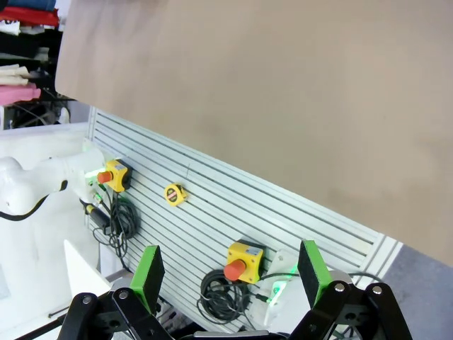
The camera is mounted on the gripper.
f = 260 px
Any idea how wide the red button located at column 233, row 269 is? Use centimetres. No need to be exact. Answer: About 5 cm, judging by the image.
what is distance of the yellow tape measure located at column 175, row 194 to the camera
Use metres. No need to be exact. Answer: Somewhere near 0.68 m.
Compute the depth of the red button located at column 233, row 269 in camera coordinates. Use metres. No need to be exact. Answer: Roughly 0.52 m.
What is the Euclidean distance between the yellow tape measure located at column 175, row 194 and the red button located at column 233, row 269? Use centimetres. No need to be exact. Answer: Roughly 27 cm in a straight line.
